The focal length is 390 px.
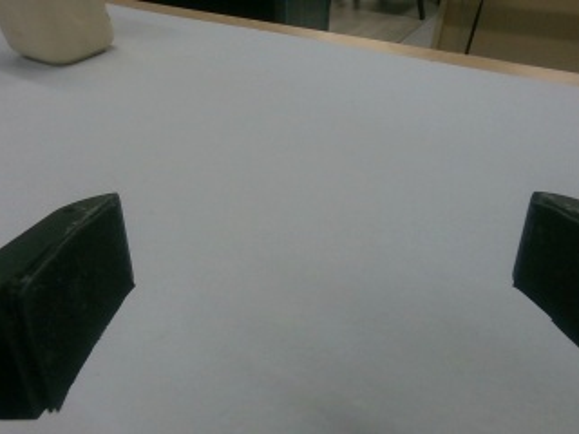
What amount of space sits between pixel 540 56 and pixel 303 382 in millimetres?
1567

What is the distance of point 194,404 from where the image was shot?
0.137m

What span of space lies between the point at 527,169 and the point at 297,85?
0.194 metres

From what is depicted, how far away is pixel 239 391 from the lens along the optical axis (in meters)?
0.140

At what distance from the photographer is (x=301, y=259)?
0.188 m

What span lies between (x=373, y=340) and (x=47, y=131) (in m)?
0.272

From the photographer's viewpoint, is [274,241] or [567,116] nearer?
[274,241]

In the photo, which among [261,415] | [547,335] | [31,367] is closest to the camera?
[31,367]

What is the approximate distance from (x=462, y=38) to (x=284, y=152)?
1435 mm

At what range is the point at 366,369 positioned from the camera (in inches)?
5.72

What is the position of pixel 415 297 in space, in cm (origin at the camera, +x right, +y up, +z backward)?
(5.5, -3.5, -17.0)

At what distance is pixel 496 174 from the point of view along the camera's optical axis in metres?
0.238

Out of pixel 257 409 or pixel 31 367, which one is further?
pixel 257 409

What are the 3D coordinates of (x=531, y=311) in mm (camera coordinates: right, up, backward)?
(101, -40, -163)

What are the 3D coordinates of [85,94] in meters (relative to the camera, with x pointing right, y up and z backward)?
(-0.173, 0.104, -0.333)

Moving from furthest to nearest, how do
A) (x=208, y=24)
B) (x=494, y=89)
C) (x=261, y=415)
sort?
(x=208, y=24) → (x=494, y=89) → (x=261, y=415)

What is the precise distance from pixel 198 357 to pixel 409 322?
8.6 centimetres

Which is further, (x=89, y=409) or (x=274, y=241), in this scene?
(x=274, y=241)

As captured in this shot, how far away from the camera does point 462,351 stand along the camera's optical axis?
150 mm

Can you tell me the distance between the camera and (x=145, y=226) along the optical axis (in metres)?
0.207

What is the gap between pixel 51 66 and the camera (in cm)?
38.4

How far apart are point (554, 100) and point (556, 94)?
0.013 meters

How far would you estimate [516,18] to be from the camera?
1.288 meters
